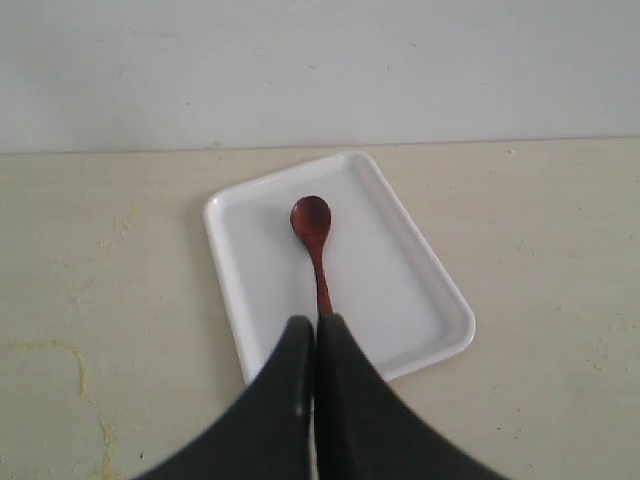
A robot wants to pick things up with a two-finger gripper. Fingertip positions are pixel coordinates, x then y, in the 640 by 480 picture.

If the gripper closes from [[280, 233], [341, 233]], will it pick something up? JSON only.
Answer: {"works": true}

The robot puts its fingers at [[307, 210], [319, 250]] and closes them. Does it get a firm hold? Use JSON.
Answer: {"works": false, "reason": "too_narrow"}

